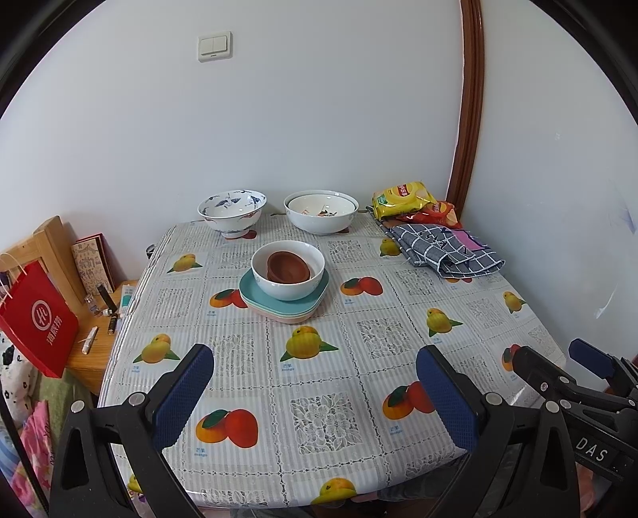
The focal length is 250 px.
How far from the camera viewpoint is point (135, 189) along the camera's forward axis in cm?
56.9

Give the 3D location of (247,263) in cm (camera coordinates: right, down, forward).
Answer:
(-14.4, -3.0, 51.1)

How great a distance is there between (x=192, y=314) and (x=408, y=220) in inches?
24.11

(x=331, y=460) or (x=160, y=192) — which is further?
(x=160, y=192)

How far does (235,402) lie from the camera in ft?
0.917

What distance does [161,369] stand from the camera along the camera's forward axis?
0.300 meters

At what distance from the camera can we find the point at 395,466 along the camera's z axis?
0.712 ft

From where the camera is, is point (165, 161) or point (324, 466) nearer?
point (324, 466)

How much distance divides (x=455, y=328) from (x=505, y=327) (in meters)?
0.135

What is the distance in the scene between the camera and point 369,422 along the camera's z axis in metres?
0.267

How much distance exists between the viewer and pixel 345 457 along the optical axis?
0.757ft

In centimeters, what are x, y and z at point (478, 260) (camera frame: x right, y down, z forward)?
(40.9, -4.2, 51.7)

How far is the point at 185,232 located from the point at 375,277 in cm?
52.6

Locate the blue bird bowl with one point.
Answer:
(232, 212)

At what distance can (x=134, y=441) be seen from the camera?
0.046 meters

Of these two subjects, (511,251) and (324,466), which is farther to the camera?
(511,251)

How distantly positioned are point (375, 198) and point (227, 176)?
0.440 meters

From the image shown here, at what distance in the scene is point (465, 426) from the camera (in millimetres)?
62
